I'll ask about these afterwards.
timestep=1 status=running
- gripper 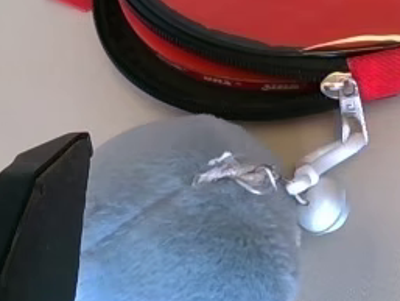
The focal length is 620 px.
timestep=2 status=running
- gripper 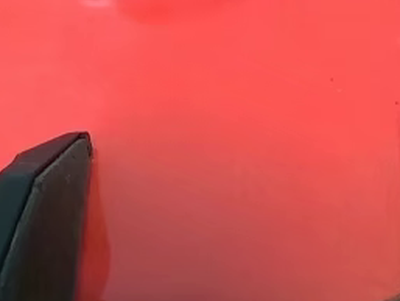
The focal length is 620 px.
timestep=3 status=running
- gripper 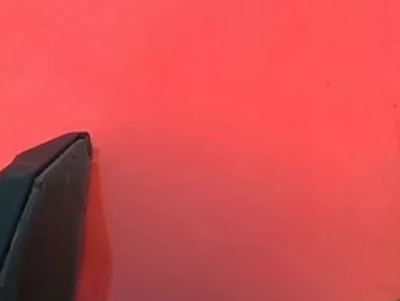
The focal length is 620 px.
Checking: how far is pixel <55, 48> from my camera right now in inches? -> 5.7 inches
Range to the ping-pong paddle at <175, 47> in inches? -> 5.5 inches
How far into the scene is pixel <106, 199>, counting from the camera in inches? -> 5.0 inches
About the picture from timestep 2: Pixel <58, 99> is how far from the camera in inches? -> 5.4 inches
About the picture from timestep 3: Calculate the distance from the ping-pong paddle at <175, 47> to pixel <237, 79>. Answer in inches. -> 0.7 inches
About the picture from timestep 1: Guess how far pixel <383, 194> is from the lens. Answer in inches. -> 8.6 inches
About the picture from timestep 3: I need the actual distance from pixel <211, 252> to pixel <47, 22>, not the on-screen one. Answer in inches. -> 2.8 inches
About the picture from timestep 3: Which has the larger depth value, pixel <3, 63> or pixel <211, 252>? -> pixel <3, 63>
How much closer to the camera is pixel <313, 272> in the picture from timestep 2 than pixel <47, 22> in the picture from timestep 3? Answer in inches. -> 1.4 inches
